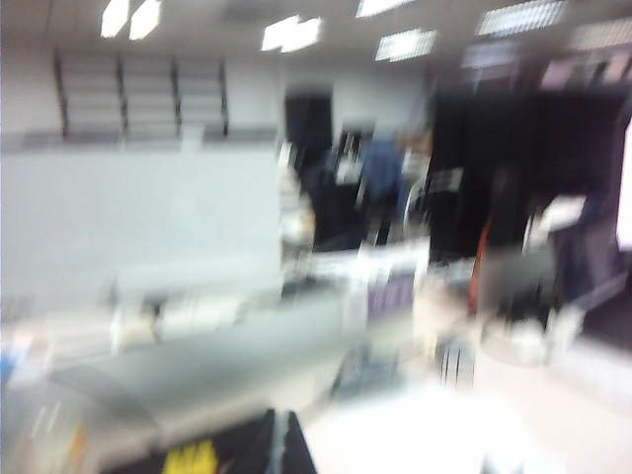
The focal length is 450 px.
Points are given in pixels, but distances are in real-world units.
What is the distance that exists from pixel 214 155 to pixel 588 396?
0.76m

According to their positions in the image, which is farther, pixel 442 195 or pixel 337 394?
pixel 442 195

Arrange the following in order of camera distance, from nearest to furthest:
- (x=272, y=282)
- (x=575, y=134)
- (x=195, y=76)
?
(x=272, y=282)
(x=575, y=134)
(x=195, y=76)

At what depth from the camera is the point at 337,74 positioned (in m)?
5.78

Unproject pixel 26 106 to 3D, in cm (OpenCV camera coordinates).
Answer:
(-358.2, -158.5, 539.7)

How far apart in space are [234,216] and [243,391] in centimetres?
31.2

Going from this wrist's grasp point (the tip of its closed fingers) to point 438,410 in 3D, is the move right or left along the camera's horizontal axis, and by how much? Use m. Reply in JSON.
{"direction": "right", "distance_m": 0.195}

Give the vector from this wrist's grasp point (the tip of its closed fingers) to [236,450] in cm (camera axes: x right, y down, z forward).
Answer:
(-11.7, 26.8, 55.3)

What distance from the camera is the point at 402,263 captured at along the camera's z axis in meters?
1.42

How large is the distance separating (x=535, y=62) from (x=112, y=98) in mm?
5021

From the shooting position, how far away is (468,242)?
1.22 metres

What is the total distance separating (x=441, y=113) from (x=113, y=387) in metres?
0.93

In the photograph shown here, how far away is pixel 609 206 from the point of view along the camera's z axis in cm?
112.5

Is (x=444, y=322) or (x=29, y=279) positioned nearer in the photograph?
(x=29, y=279)

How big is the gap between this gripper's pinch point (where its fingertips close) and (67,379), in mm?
633

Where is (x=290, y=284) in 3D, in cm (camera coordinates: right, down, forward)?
(-8.7, 12.1, 115.7)

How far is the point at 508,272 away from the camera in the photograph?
1.09 metres

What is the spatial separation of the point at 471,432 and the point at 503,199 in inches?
25.56

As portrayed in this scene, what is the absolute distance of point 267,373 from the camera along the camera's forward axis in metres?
0.79

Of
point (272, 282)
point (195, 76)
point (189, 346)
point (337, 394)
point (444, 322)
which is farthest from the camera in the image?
point (195, 76)

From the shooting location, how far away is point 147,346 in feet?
2.18

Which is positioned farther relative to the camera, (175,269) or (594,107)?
(594,107)

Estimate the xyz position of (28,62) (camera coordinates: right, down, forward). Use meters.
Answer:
(-3.523, -2.086, 5.331)

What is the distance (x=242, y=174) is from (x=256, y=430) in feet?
1.43

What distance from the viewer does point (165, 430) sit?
2.304 feet

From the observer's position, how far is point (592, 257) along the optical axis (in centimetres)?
104.4

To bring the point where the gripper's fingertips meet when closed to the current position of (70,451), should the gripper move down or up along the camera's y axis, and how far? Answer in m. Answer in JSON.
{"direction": "down", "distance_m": 0.218}
